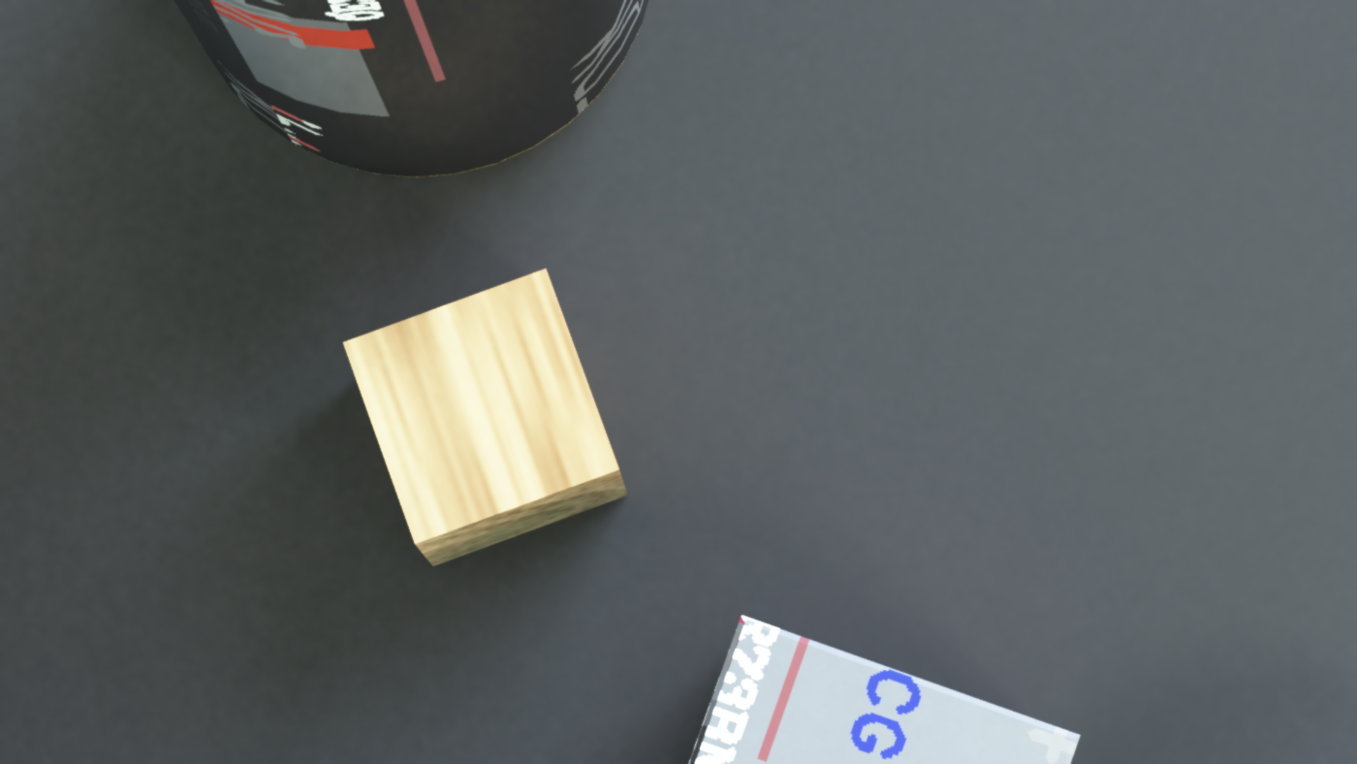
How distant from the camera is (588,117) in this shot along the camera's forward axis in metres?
0.624

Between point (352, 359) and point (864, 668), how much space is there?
0.079 meters

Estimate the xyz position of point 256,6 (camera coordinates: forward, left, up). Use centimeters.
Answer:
(52.3, 4.9, 4.4)

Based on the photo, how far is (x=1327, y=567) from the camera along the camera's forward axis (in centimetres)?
61.2

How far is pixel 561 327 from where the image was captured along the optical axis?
59.1cm

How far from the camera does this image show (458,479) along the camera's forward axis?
58.8 cm

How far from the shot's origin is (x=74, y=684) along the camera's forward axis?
61.4 cm

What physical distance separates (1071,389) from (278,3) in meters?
0.147

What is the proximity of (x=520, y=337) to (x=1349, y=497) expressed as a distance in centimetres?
11.6

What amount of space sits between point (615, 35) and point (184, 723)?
0.363ft

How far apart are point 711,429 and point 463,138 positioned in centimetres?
5.5

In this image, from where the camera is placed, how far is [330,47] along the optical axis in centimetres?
53.8

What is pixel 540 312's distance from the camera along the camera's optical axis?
591 mm

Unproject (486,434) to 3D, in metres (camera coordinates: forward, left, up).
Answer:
(0.589, 0.025, -0.007)

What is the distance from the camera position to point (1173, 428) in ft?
2.018

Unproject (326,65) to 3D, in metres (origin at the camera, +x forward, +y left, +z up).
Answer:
(0.549, 0.043, 0.039)

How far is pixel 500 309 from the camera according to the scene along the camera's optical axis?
1.940ft

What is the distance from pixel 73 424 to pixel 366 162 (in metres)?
0.055
